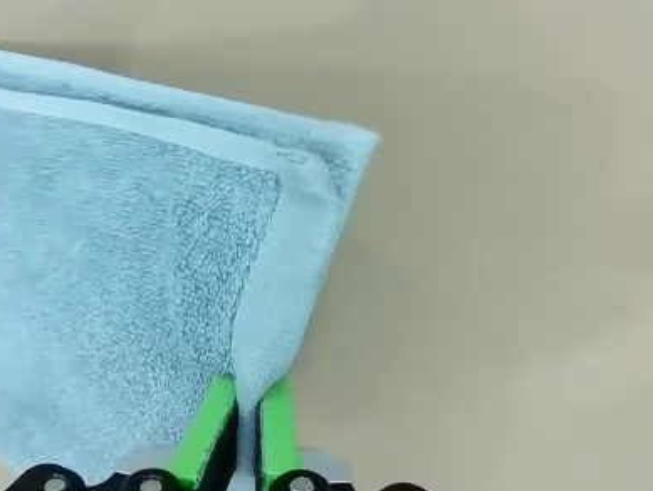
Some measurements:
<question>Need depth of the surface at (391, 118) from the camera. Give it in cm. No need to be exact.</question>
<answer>approximately 24 centimetres</answer>
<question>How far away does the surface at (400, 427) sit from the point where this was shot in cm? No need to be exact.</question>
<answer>approximately 28 centimetres</answer>
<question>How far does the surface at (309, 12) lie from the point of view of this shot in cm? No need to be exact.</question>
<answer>approximately 23 centimetres</answer>
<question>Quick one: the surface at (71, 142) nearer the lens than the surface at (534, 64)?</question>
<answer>yes</answer>
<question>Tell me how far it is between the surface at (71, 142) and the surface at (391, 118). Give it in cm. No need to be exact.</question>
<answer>approximately 13 centimetres</answer>
